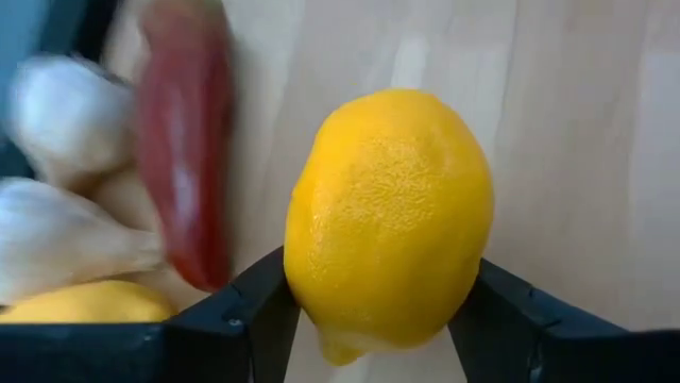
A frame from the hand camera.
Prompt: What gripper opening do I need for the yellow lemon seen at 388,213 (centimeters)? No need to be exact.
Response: 4 centimeters

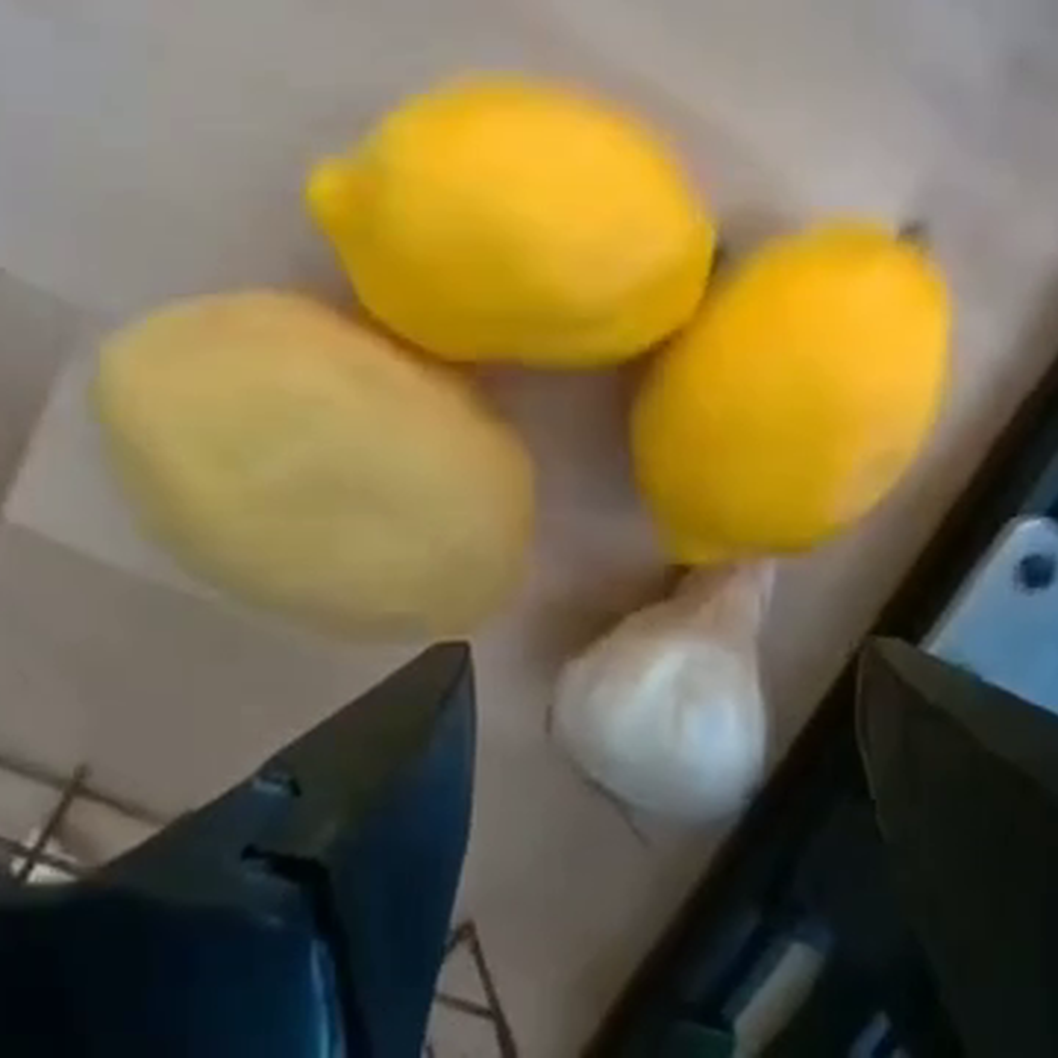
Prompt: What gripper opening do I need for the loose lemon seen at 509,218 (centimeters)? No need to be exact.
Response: 4 centimeters

